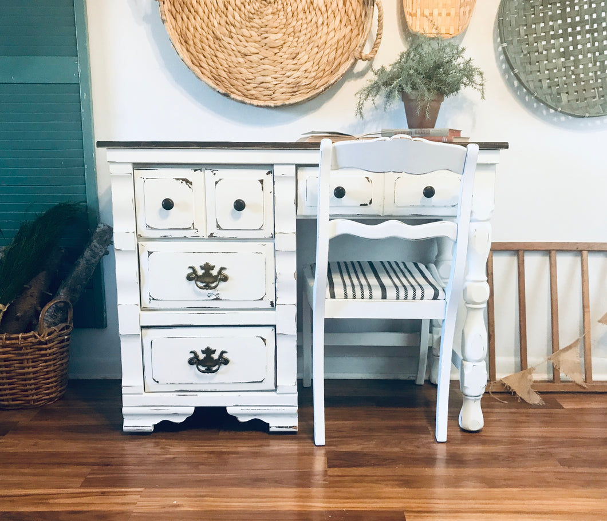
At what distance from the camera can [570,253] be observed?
191 cm

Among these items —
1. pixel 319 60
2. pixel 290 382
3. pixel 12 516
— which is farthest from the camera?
pixel 319 60

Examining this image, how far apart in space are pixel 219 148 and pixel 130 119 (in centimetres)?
64

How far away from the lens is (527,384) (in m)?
1.78

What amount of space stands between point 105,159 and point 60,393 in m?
0.87

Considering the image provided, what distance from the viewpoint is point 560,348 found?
1.94 m

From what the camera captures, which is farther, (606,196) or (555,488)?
(606,196)

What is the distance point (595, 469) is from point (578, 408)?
39 cm

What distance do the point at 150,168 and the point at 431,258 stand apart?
3.56ft

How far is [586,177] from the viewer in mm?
1854

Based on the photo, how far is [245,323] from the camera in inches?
57.1

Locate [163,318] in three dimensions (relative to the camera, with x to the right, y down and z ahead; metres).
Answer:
(-0.42, 0.17, 1.45)

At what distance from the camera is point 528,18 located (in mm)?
1726

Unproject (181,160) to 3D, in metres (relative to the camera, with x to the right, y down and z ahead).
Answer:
(-0.35, -0.28, 1.37)

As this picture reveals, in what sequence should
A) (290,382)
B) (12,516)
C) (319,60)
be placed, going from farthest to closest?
(319,60), (290,382), (12,516)

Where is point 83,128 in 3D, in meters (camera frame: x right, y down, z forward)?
(-0.80, -0.48, 1.77)

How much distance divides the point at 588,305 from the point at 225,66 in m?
1.63

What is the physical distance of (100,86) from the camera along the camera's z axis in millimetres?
1788

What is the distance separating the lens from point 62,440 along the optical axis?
1.48 m

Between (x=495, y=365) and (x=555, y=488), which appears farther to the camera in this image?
(x=495, y=365)

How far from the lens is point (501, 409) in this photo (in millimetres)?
1692

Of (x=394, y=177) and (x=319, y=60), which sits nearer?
(x=394, y=177)

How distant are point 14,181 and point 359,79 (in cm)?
134
